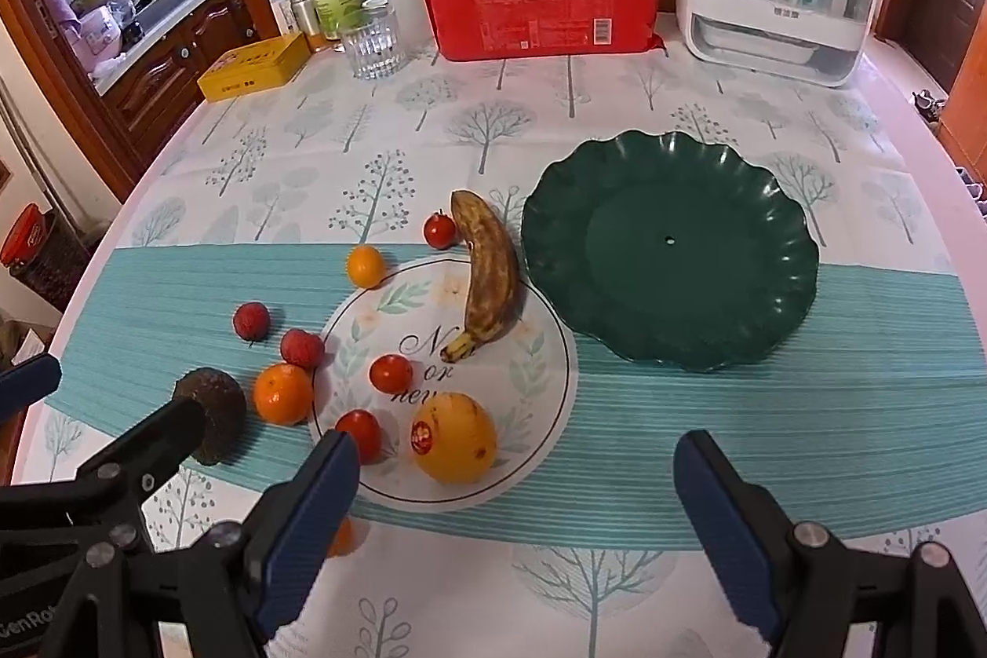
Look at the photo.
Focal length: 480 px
> From a fixed spot the same distance from both, which of the stickered orange seen at (454,437) or the empty dark green scalloped plate seen at (668,253) would need less zoom to fill the frame?
The empty dark green scalloped plate.
> Pushing the empty dark green scalloped plate seen at (668,253) from its left side in the image, would it travel toward the middle or the edge of the photo?
The edge.
> Turned upside down by a half turn, would the image show the empty dark green scalloped plate seen at (668,253) in its right half?
No.
> If each had a box made to fit it snugly and you swapped their boxes, which would rattle around loosely, the empty dark green scalloped plate seen at (668,253) or the stickered orange seen at (454,437)?
The stickered orange.
